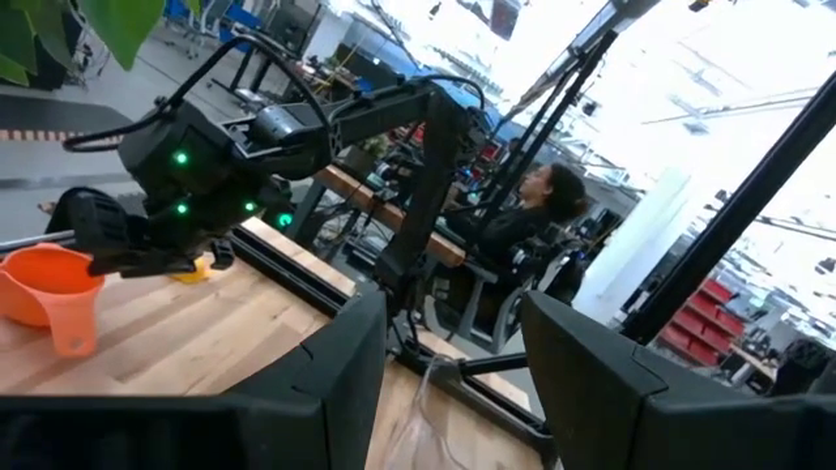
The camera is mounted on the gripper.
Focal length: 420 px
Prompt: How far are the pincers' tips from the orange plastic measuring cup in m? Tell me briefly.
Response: Estimated at 0.446 m.

